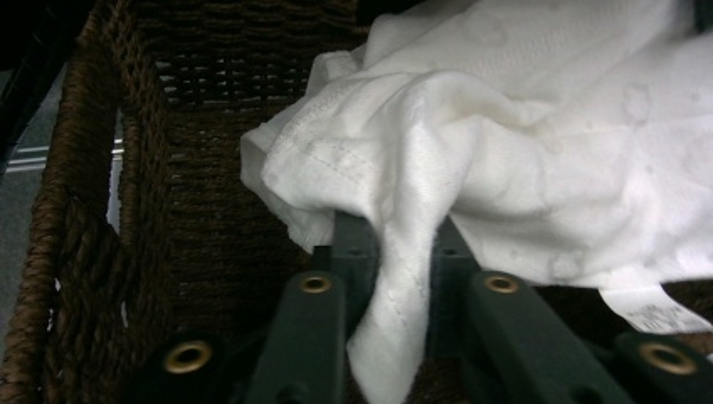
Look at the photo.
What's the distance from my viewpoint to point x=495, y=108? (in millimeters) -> 99 millimeters.
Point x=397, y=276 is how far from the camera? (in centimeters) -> 8.1 centimeters.
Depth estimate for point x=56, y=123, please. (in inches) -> 4.7 inches.
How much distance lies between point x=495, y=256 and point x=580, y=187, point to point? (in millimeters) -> 30 millimeters.
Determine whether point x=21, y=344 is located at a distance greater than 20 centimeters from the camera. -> No.
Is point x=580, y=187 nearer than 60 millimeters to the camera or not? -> No.
